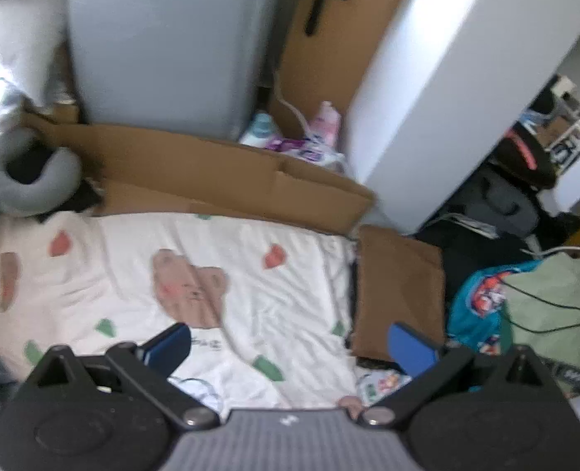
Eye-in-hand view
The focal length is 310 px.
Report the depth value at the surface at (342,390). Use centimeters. Roughly 60.1 cm
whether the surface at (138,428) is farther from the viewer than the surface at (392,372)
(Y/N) N
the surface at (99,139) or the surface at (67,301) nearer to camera The surface at (67,301)
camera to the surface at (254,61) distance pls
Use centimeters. Roughly 60.7 cm
